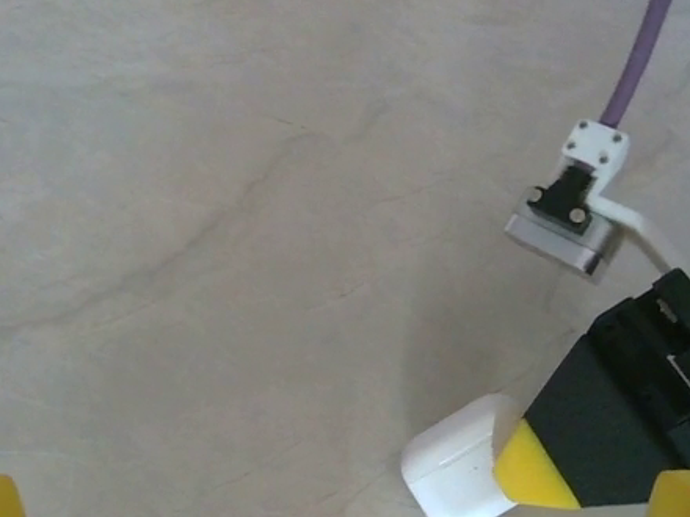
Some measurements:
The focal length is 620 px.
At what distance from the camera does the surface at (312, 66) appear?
roughly 393 mm
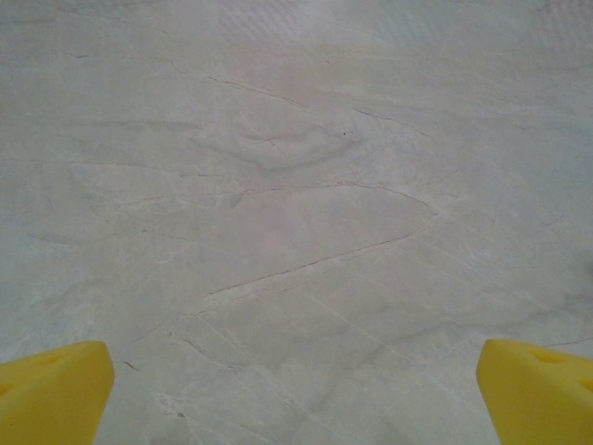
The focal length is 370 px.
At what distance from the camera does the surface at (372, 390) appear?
roughly 136 mm
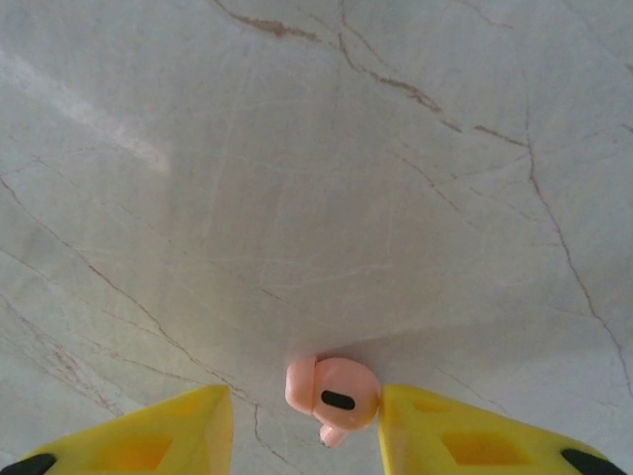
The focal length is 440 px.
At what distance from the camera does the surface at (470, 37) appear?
roughly 65 mm
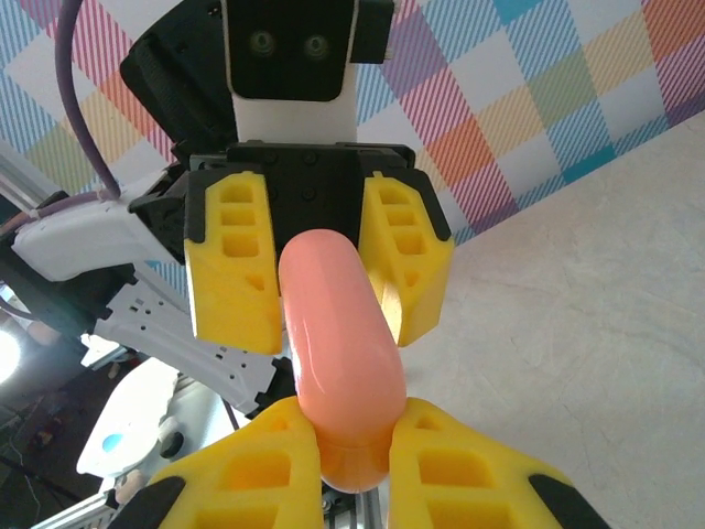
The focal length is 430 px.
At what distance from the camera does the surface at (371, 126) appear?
roughly 669 mm
